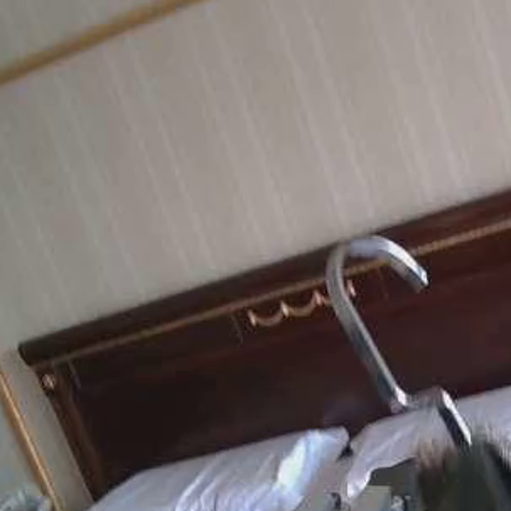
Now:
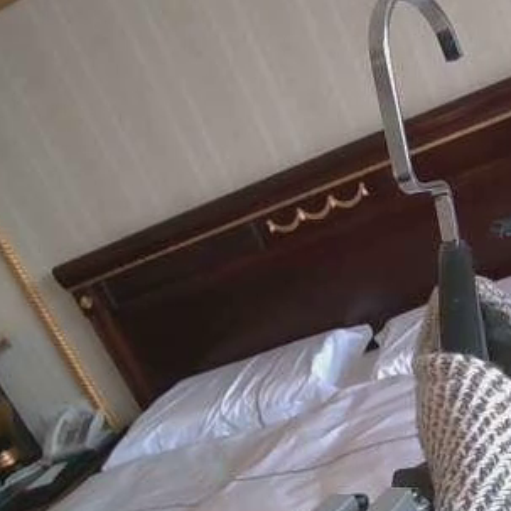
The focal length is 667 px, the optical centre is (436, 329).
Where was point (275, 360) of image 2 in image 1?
[241, 459]
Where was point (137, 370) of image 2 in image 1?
[94, 457]
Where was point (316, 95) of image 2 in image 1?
[311, 190]
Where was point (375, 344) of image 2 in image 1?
[350, 451]
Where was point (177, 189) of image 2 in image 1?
[160, 272]
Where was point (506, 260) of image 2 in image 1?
[496, 370]
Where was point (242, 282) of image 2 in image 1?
[215, 373]
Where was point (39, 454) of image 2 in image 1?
out of view
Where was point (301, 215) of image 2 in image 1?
[284, 309]
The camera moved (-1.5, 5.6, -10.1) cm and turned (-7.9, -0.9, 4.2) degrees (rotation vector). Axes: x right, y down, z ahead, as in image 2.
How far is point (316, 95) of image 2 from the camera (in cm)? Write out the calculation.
In image 1: (311, 190)
Lens distortion: small
Corrected for the turn = (311, 190) rotated by (7.9, 0.9, -4.2) degrees = (304, 101)
Shift in x = 304 − 316 = -12 px
Pixels from centre = 304 − 436 = -132 px
Depth = (focal length × move right − pixels from centre × move ahead) / shift = (667 × (-1.5) − (-132) × (-10.1)) / (-12) = (-1000.5 − 1333.2) / (-12) = -2333.7 / (-12) = 194.5 cm
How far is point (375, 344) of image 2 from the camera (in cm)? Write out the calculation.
In image 1: (350, 451)
Lens distortion: small
Corrected for the turn = (350, 451) rotated by (7.9, 0.9, -4.2) degrees = (368, 363)
Shift in y = 363 − 344 = 19 px
Pixels from centre = 363 − 329 = 34 px
Depth = (focal length × move down − pixels from centre × move ahead) / shift = (667 × 5.6 − 34 × (-10.1)) / 19 = (3735.2 − (-343.4)) / 19 = 4078.6 / 19 = 214.7 cm
